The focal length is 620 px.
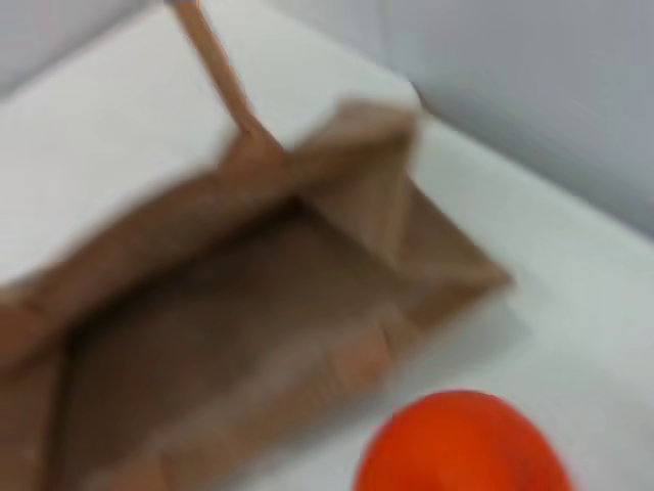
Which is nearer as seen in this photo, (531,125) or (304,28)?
(531,125)

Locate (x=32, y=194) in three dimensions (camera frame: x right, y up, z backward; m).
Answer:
(-0.295, 0.051, -0.611)

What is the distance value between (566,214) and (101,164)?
436mm

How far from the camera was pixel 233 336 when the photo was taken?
16.52 inches

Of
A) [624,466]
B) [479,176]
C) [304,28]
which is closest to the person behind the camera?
[624,466]

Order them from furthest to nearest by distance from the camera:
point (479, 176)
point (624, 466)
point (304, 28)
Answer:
point (304, 28), point (479, 176), point (624, 466)

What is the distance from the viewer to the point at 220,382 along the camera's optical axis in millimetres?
396

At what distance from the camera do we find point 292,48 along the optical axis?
0.67 meters

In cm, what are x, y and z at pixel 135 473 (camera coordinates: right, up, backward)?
(-11.6, -13.2, -36.4)

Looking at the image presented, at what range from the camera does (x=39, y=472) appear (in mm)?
360

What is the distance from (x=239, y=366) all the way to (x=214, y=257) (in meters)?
0.10

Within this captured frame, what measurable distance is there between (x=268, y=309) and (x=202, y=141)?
24.5 centimetres

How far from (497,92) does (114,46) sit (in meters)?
0.48

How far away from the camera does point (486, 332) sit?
16.08 inches

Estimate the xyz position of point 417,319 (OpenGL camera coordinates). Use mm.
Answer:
(49, -43, -363)

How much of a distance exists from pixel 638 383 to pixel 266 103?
416mm

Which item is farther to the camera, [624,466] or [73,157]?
[73,157]

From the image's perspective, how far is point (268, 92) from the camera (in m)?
0.63

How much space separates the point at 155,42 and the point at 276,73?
18.7cm

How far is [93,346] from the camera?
449mm

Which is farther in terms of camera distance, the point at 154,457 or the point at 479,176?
the point at 479,176

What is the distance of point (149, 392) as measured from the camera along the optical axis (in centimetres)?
40.8

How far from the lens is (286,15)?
2.324ft
